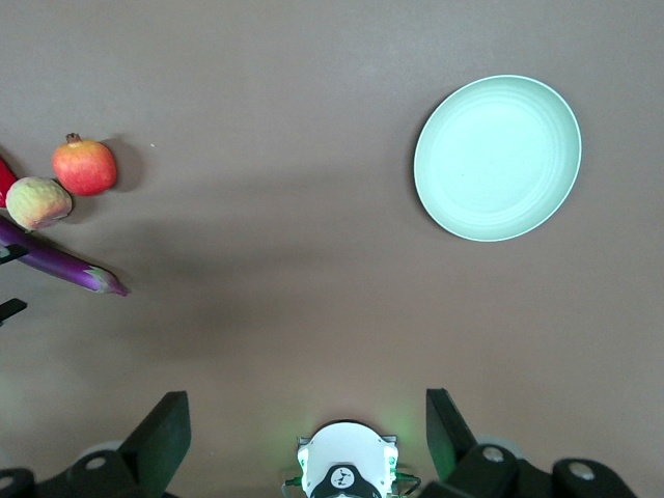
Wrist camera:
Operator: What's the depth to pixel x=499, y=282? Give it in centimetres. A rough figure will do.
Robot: 63 centimetres
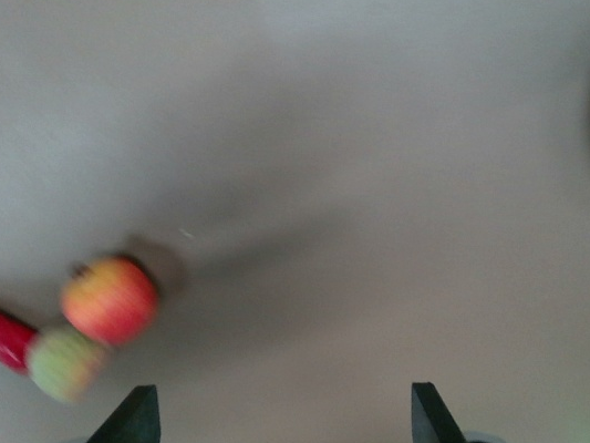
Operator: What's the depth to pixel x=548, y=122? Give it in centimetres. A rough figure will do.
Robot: 35 centimetres
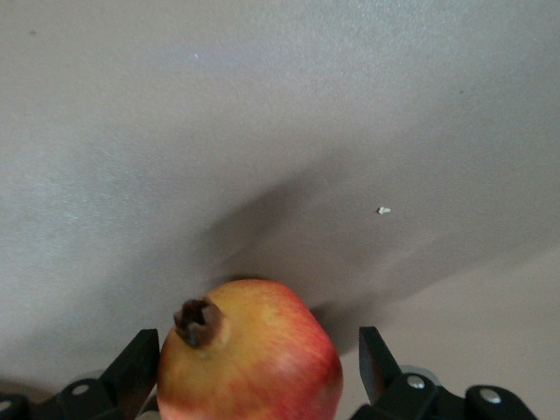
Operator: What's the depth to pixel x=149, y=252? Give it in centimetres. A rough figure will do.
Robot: 17 centimetres
